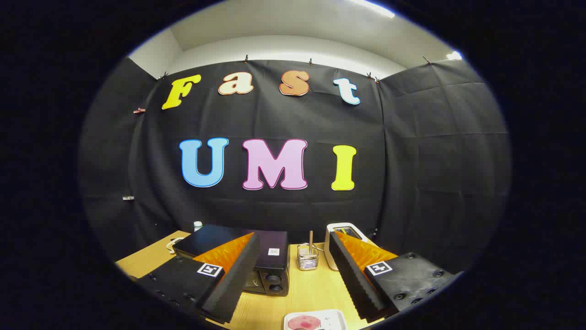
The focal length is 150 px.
Question: If you stretched a string from the toaster oven located at (270, 263) straight to the spot at (330, 227), how long would it be in centimetres? Roughly is fine. Spell it out.
Answer: Thirty-seven centimetres

Question: Let me know the depth of the spot at (330, 227). Answer in centimetres. Roughly is fine. Spell it out.
Answer: Fifty-nine centimetres

Question: Using depth, how far is the spot at (316, 179) from the spot at (313, 233) in centimetres? Roughly is fine. Spell it out.
Answer: Thirty-nine centimetres

Question: What depth would a depth sensor at the camera report for the toaster oven located at (270, 263) in centimetres? Roughly is fine. Spell it out.
Answer: Twenty-eight centimetres

Question: Would you say the spot at (316, 179) sits under 40 centimetres away from the camera? Answer yes or no.
Answer: No

